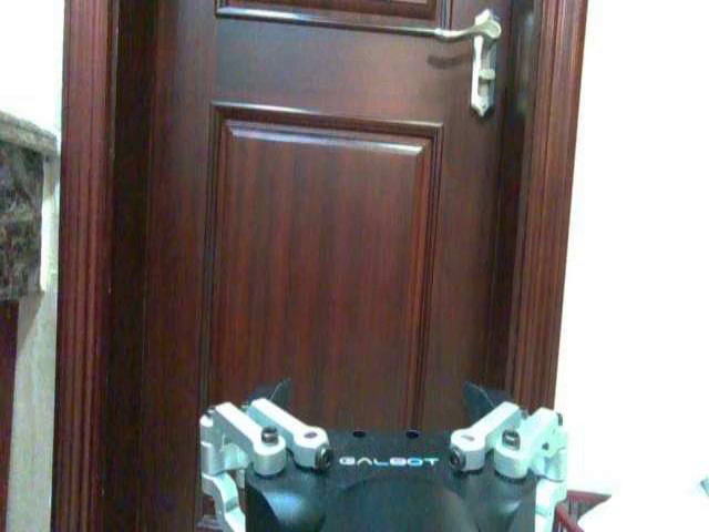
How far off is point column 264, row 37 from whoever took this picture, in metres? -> I'd estimate 0.70 metres.
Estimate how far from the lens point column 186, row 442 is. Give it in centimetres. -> Estimated at 74 centimetres.
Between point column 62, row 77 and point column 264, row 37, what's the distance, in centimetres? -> That's roughly 34 centimetres.
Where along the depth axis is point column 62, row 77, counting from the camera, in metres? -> The camera is 0.59 metres from point column 62, row 77.
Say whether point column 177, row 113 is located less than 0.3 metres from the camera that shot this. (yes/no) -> No.
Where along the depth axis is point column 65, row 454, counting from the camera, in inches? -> Approximately 24 inches.
